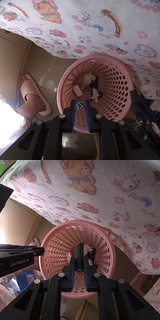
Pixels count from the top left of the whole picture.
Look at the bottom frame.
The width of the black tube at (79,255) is 1.3 centimetres.
